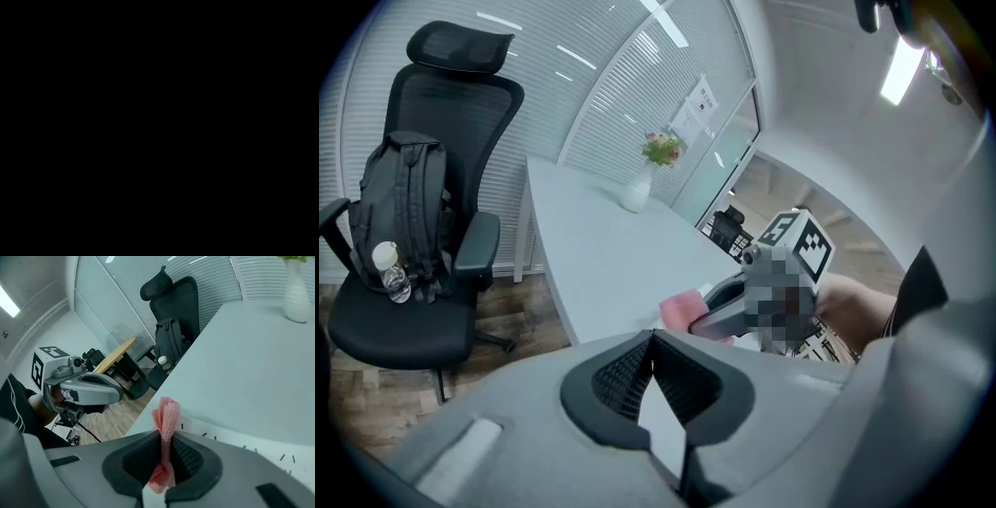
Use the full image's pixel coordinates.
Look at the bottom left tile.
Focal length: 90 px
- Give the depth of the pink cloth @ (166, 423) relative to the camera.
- Around 9.2 cm
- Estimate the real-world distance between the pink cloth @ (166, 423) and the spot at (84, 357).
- Around 314.9 cm
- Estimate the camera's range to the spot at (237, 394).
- Around 11.3 cm
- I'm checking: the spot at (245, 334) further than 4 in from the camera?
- Yes
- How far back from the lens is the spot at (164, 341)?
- Around 73.9 cm
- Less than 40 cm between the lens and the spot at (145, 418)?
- Yes
